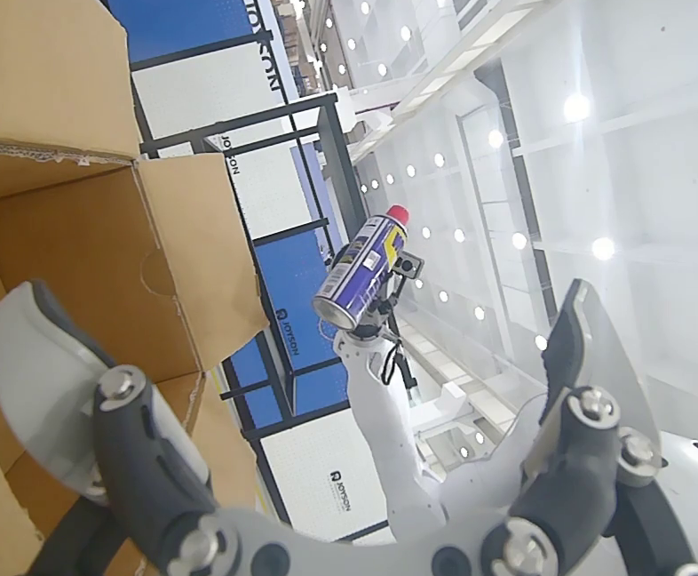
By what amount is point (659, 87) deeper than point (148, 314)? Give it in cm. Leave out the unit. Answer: 360.7
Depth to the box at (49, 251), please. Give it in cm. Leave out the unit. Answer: 40.4
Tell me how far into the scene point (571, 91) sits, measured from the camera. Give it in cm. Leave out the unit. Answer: 492.0
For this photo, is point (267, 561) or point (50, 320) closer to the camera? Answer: point (267, 561)
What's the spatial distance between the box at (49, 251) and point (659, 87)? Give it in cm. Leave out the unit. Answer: 542.4
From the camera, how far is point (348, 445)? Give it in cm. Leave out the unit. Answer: 332.3
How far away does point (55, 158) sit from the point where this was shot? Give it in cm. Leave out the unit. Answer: 24.3
